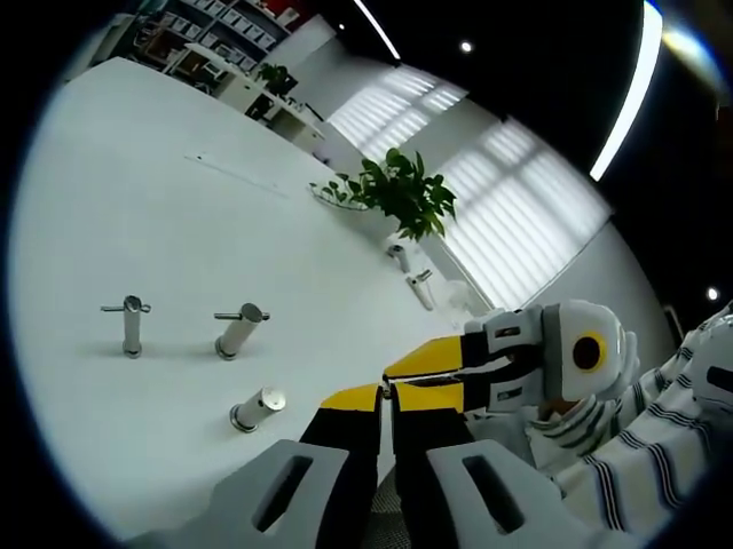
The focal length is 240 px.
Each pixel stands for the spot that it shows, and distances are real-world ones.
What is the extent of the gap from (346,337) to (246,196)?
1.064 ft

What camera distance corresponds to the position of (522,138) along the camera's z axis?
2170 millimetres

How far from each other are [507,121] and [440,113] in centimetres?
92.8

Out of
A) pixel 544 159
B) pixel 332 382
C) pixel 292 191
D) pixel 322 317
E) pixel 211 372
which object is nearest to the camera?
pixel 211 372

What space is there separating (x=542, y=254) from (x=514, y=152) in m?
1.218

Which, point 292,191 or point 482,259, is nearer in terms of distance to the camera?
point 292,191

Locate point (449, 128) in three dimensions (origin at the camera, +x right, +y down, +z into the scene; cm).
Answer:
(85.3, -192.8, 258.6)

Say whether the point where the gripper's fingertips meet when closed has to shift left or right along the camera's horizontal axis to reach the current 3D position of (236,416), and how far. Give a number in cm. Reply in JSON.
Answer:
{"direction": "left", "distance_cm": 12.3}

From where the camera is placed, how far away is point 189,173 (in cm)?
28.0

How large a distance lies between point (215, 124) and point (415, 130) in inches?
117.94

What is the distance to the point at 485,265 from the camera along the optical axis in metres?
2.331

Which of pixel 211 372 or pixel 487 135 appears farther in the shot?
pixel 487 135

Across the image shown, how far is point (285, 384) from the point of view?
0.730ft

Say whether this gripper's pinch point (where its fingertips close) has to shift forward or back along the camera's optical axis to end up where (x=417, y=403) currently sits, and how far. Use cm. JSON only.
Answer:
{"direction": "back", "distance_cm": 2.7}

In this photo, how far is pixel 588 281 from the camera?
178.3 centimetres

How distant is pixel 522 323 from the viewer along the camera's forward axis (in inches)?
6.10

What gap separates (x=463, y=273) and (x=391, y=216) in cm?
174.5

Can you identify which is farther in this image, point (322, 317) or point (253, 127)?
point (253, 127)

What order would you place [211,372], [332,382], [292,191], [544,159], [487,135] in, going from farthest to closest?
[487,135]
[544,159]
[292,191]
[332,382]
[211,372]

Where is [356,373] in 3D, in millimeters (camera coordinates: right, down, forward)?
(-37, 135, 330)

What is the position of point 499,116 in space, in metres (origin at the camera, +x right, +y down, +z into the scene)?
(1.456, -2.034, 2.252)

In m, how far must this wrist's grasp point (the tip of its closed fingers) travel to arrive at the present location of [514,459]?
0.077

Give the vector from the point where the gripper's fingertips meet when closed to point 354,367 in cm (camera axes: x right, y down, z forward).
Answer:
(-4.4, 6.9, 21.9)

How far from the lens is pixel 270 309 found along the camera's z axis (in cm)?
27.9

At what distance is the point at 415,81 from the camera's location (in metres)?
2.912

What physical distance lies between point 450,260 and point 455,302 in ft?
3.478

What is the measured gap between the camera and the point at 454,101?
2.597 meters
